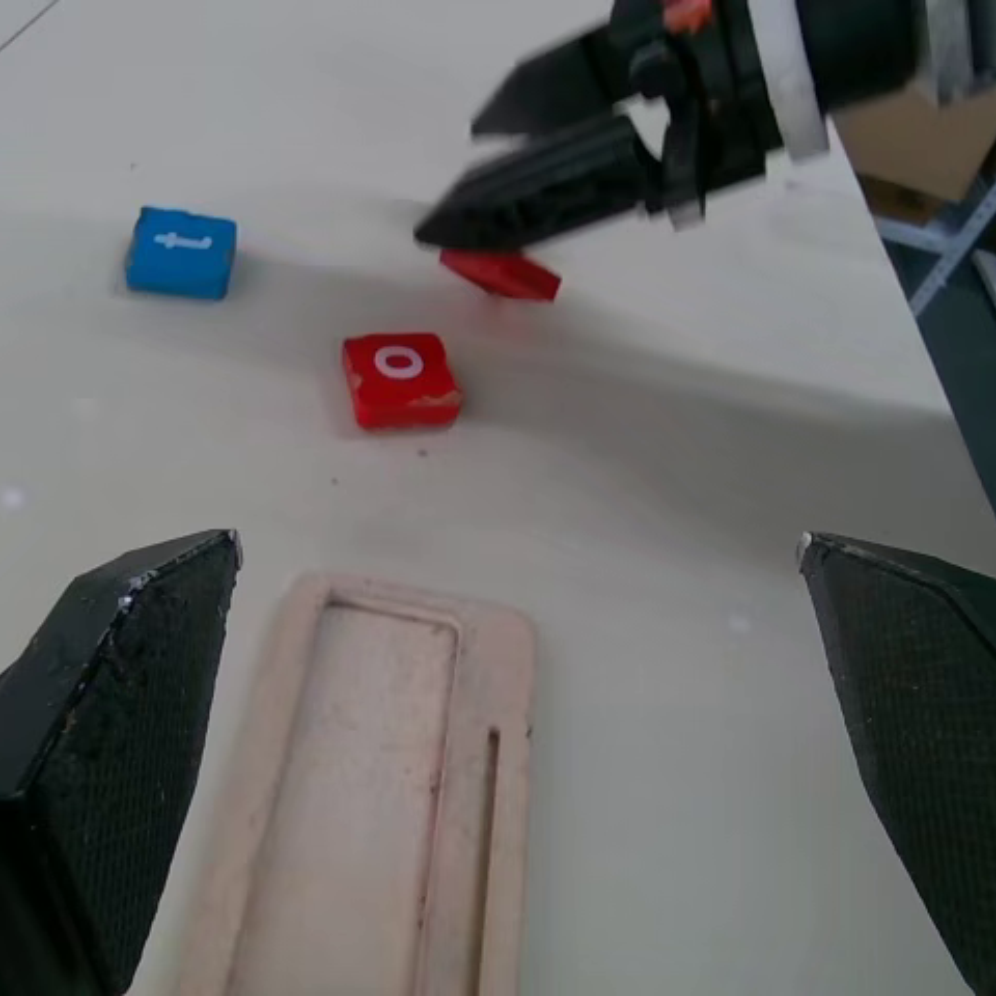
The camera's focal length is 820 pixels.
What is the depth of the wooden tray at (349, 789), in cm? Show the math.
True span ≈ 6.2 cm
Opposite edges: (227, 784), (526, 797)
Span in pixels = sqrt((526 - 227)^2 + (797 - 784)^2) = 299 px
Depth = focal length * true span / span in pixels = 820 * 6.2 / 299 = 17.0 cm
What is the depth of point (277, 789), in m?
0.165
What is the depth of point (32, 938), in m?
0.061
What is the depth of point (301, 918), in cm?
15.1
